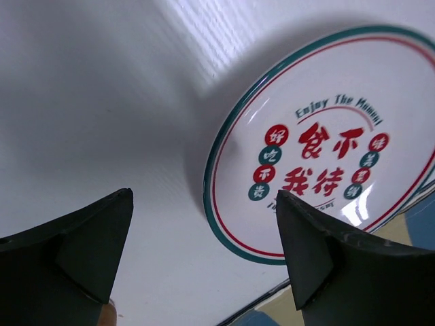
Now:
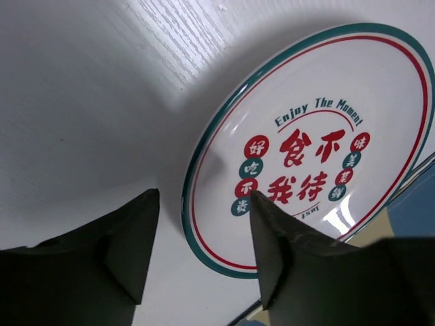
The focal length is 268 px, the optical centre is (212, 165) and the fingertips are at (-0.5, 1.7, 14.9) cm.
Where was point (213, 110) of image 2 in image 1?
[237, 96]
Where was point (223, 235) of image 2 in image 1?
[241, 218]
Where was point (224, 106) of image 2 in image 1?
[247, 94]
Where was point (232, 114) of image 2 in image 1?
[253, 102]
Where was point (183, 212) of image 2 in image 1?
[204, 193]
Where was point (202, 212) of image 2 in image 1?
[222, 194]
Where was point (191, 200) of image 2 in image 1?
[212, 181]
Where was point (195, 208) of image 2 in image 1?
[215, 189]
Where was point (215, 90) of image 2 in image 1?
[242, 79]
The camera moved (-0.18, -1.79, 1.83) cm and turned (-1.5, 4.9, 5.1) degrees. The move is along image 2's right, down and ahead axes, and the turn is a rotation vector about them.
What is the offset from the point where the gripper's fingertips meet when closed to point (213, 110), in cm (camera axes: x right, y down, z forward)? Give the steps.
Match in image 1: (237, 96)
Lens distortion: small
With the camera's turn undone = (237, 96) rotated by (1.5, -4.9, -5.1) degrees = (208, 88)
Parallax in y = 88 - 110 = -22 px
Pixels from centre = 88 - 165 = -77 px
Depth = (focal length × move down - pixels from centre × move ahead) / parallax = (268 × (-1.79) - (-77) × 1.83) / (-22) = (-479.72 - (-140.91)) / (-22) = -338.81 / (-22) = 15.4 cm
Right of the camera = (x - centre x) × depth / focal length = (213 - 212) × 15.4 / 268 = 0.1 cm
Down from the camera = (y - centre y) × depth / focal length = (110 - 165) × 15.4 / 268 = -3.2 cm
Offset = (right, down, depth) - fingertips = (0.1, -3.2, 15.4) - (-0.5, 1.7, 14.9) = (0.6, -4.9, 0.5) cm
Between the fingers? no
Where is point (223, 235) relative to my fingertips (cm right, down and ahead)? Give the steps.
Match in image 1: (241, 218)
Lens distortion: small
With the camera's turn undone = (241, 218) rotated by (1.5, -4.9, -5.1) degrees = (222, 209)
Parallax in y = 209 - 235 = -26 px
Pixels from centre = 209 - 165 = 44 px
Depth = (focal length × move down - pixels from centre × move ahead) / parallax = (268 × (-1.79) - 44 × 1.83) / (-26) = (-479.72 - 80.52) / (-26) = -560.24 / (-26) = 21.5 cm
Right of the camera = (x - centre x) × depth / focal length = (223 - 212) × 21.5 / 268 = 0.9 cm
Down from the camera = (y - centre y) × depth / focal length = (235 - 165) × 21.5 / 268 = 5.6 cm
Offset = (right, down, depth) - fingertips = (0.9, 5.6, 21.5) - (-0.5, 1.7, 14.9) = (1.4, 3.9, 6.6) cm
Between the fingers? no
